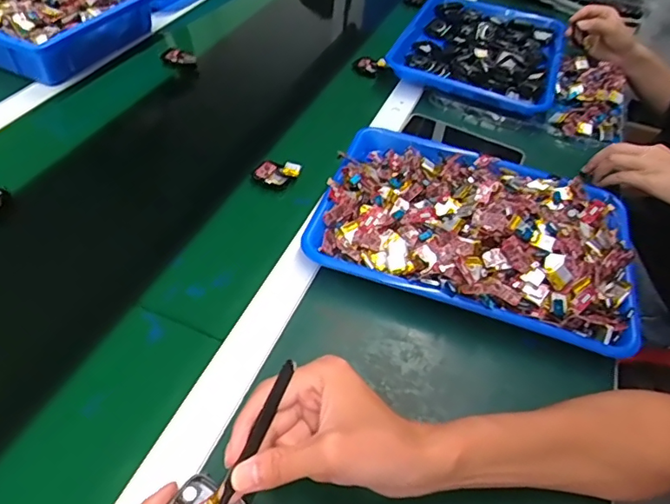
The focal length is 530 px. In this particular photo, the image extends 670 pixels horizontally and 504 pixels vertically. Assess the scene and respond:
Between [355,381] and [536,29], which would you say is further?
[536,29]

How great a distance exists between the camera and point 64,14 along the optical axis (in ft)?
2.44

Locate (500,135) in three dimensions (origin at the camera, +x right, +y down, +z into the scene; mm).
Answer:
(241, -169, 771)

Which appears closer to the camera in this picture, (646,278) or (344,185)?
(344,185)

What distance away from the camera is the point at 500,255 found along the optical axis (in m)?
0.50

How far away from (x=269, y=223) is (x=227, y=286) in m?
0.10

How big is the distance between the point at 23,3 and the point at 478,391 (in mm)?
816

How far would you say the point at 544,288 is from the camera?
0.49 metres

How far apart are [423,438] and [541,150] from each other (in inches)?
22.31

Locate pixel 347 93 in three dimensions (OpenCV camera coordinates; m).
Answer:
(0.019, -0.234, 0.780)

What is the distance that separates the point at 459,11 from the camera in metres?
0.94

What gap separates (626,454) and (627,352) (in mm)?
125

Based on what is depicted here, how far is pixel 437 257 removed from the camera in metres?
0.51

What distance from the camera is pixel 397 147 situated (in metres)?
0.66

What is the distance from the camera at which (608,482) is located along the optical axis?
38.3cm

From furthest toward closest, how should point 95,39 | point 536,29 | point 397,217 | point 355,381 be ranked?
point 536,29 > point 95,39 > point 397,217 > point 355,381

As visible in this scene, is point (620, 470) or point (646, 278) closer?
point (620, 470)

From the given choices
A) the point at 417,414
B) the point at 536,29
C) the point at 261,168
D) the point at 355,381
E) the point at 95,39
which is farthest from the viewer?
the point at 536,29

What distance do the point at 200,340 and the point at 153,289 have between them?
0.08 metres

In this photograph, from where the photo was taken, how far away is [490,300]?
0.49 metres

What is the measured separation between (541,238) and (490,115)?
12.56 inches

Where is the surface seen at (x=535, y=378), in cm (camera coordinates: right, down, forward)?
(18.3, 11.5, 48.2)

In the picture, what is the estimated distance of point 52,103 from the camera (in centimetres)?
73.9
